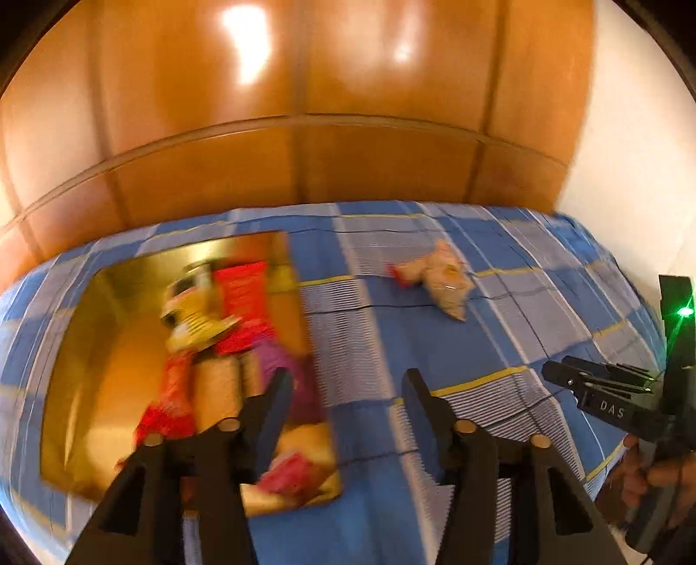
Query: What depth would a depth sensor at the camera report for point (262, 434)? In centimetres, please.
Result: roughly 7.3 cm
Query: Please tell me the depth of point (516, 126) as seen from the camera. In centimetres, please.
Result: roughly 42.1 cm
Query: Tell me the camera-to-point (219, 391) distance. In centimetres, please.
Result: roughly 19.1 cm
